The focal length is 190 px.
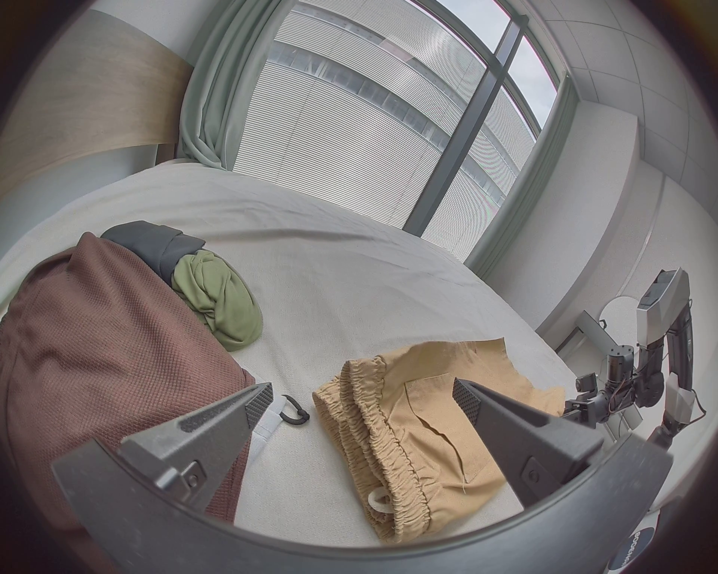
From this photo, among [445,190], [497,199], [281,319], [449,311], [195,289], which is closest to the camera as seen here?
[195,289]

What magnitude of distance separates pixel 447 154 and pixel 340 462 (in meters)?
1.697

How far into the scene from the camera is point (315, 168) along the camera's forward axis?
3.327 feet

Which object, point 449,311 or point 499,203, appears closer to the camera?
point 449,311

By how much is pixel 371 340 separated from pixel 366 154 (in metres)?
1.198

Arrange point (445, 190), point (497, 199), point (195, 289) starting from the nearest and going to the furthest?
1. point (195, 289)
2. point (445, 190)
3. point (497, 199)

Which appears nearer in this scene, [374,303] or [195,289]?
[195,289]

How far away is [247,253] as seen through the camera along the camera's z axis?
31.1 centimetres

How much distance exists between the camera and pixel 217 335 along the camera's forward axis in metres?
0.166

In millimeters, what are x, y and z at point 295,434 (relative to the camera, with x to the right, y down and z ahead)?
(-55, 128, 140)

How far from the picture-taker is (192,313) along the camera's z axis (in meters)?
0.148

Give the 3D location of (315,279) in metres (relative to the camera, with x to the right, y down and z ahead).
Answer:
(-0.077, -0.015, 0.343)

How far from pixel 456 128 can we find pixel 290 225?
1515mm

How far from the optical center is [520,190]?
133.4 cm

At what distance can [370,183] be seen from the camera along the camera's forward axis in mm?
1194

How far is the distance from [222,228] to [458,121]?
1690 millimetres

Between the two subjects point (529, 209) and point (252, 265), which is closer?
point (252, 265)

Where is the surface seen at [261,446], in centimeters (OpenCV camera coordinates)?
(-7.6, 12.5, 11.5)

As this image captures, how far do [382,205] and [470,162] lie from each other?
2.575 ft

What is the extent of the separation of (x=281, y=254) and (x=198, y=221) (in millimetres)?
192

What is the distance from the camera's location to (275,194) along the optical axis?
0.712 meters

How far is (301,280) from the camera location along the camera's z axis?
0.323 m

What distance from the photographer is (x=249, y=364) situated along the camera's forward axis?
0.174 meters
